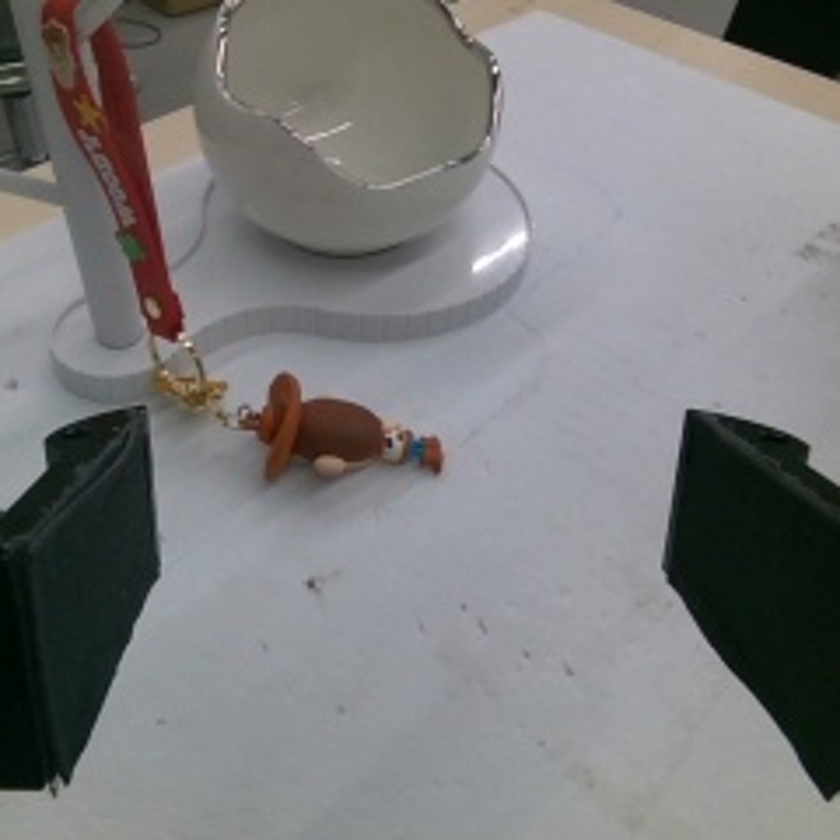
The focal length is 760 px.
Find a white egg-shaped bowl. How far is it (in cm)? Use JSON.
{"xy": [348, 85], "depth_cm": 38.4}
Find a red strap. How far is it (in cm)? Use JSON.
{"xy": [99, 117], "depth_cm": 21.9}
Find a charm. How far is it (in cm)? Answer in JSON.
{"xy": [327, 428], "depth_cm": 27.6}
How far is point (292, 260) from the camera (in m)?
0.35
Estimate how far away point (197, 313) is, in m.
0.33
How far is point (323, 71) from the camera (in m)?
0.38
